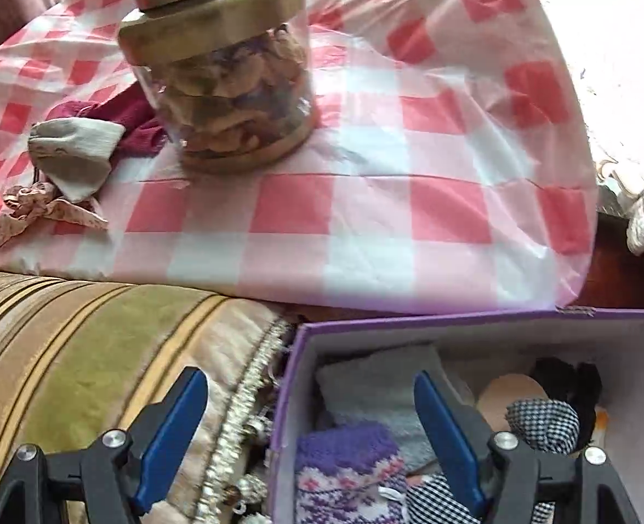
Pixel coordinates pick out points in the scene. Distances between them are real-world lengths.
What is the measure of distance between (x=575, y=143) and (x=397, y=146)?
0.156 metres

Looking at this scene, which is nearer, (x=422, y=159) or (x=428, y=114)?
(x=422, y=159)

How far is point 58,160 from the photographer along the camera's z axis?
254 mm

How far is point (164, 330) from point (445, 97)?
0.985 feet

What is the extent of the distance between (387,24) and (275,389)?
1.275 ft

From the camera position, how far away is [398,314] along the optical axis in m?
0.206

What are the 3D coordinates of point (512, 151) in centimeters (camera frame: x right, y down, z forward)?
(15.5, -9.2, 23.3)

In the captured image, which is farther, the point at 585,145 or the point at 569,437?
the point at 585,145

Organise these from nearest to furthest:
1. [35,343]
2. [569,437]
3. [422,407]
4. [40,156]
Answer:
[422,407], [35,343], [569,437], [40,156]

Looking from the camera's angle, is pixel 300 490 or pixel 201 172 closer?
pixel 300 490

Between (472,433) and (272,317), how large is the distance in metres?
0.157

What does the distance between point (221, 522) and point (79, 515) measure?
66 millimetres

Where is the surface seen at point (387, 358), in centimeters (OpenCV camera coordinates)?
(4.6, 6.7, 22.7)

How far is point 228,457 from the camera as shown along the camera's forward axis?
132 mm

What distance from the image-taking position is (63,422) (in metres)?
0.105

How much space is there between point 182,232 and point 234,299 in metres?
0.072

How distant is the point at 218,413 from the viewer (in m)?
0.145

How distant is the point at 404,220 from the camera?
0.226 metres

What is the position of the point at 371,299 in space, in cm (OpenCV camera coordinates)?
(3.0, 2.3, 20.6)

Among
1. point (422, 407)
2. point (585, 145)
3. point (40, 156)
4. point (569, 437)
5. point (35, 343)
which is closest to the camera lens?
point (422, 407)

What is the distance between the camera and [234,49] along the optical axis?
0.172 metres

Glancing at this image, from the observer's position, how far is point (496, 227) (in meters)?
0.215

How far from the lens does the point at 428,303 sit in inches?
7.90
